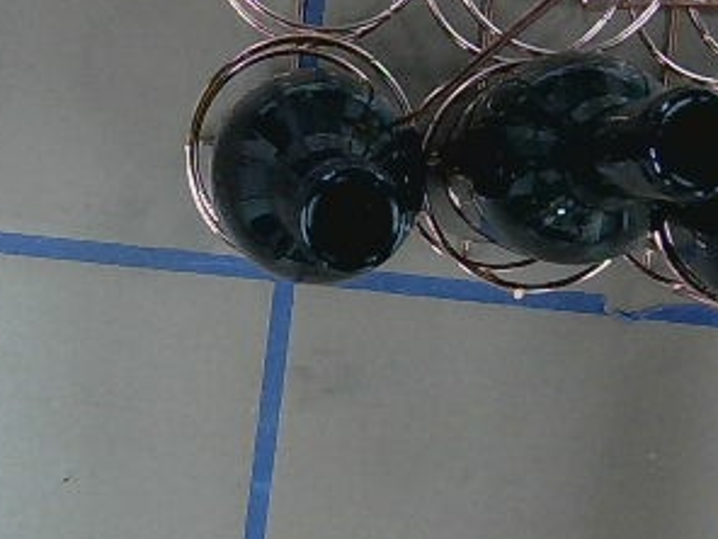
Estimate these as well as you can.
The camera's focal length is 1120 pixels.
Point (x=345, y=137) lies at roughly 341 mm from the camera.
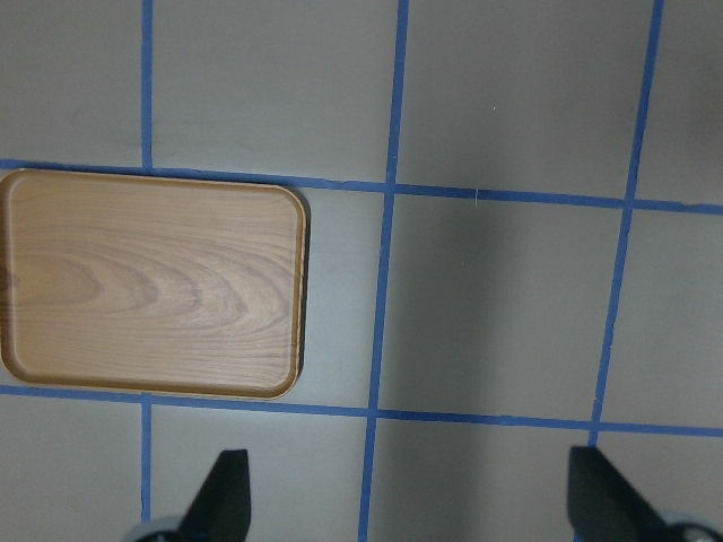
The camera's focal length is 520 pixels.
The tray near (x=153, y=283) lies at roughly 535 mm from the camera.
